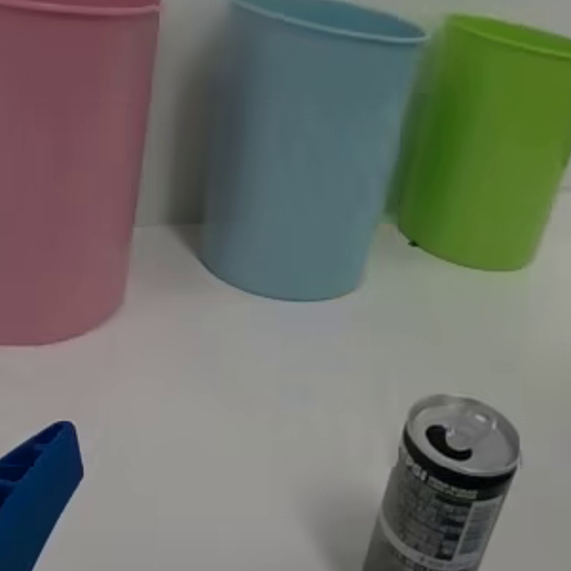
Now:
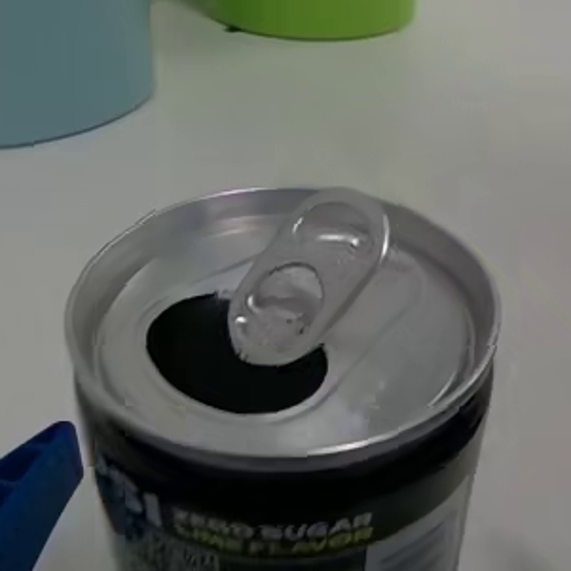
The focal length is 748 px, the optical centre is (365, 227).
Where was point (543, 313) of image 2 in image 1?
[559, 475]
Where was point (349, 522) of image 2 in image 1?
[470, 493]
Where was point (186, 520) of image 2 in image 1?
[431, 480]
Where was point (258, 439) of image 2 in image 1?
[454, 465]
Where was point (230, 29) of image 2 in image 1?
[411, 243]
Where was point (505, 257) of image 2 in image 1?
[548, 440]
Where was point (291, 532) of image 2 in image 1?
[456, 490]
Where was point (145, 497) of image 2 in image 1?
[421, 472]
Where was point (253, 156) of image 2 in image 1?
[419, 341]
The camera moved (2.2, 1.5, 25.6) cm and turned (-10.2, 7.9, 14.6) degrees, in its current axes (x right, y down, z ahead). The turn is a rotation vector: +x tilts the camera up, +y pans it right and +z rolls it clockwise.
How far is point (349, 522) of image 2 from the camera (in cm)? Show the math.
Same point in image 1: (470, 493)
Lens distortion: small
Corrected for the turn = (470, 493) rotated by (10.2, -7.9, -14.6) degrees = (408, 329)
Disparity in y = 329 − 522 = -193 px
Pixels from centre = 329 − 227 = 102 px
Depth = (focal length × move down − pixels from centre × move ahead) / disparity = (748 × 1.5 − 102 × 25.6) / (-193) = (1122 − 2611.2) / (-193) = -1489.2 / (-193) = 7.7 cm
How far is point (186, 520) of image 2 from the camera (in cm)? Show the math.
Same point in image 1: (431, 480)
Lens distortion: small
Corrected for the turn = (431, 480) rotated by (10.2, -7.9, -14.6) degrees = (370, 328)
Disparity in y = 328 − 520 = -192 px
Pixels from centre = 328 − 227 = 101 px
Depth = (focal length × move down − pixels from centre × move ahead) / disparity = (748 × 1.5 − 101 × 25.6) / (-192) = (1122 − 2585.6) / (-192) = -1463.6 / (-192) = 7.6 cm
